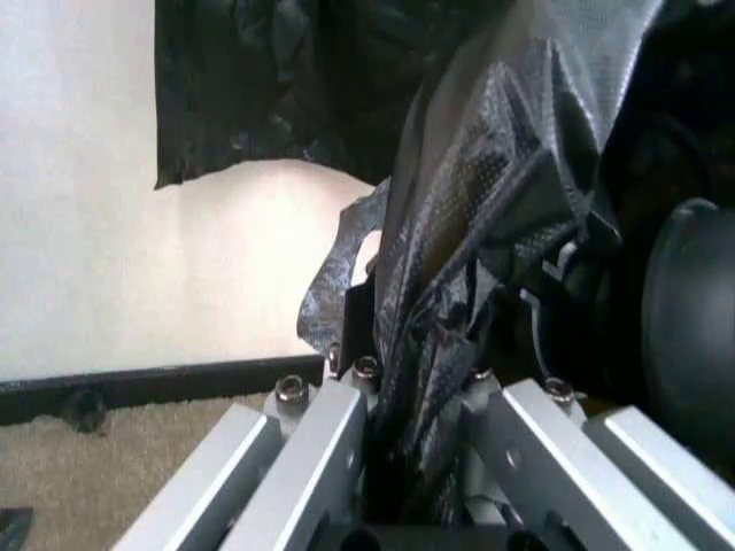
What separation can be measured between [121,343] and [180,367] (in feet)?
0.26

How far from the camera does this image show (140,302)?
46.4cm

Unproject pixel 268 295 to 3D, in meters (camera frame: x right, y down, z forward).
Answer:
(-0.137, 0.017, 0.528)

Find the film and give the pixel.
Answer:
(459,253)

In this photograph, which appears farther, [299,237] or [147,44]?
[299,237]

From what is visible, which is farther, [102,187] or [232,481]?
[102,187]

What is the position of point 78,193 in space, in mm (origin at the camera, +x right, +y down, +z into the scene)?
(-296, -67, 382)

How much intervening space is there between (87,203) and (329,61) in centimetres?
27.8

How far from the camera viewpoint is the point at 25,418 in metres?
0.47

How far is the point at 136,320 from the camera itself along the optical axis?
0.47m

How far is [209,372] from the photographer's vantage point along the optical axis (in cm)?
54.9

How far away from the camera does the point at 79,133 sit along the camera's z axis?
0.36m

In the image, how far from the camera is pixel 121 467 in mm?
471

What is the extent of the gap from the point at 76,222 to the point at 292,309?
10.52 inches

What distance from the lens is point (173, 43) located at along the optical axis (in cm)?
28.2

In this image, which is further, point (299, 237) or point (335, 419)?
point (299, 237)

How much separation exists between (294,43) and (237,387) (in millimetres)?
389

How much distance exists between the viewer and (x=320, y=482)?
2.60 inches
